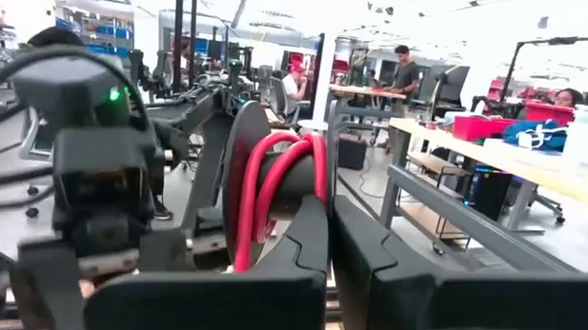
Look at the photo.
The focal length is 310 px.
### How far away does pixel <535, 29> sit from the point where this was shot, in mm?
4174 mm

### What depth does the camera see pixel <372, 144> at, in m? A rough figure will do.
5.36 m

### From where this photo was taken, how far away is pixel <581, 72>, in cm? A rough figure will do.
336 cm

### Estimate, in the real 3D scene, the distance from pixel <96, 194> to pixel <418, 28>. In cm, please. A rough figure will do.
584 cm

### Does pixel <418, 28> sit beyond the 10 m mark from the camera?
No

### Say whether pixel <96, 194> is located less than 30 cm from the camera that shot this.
Yes

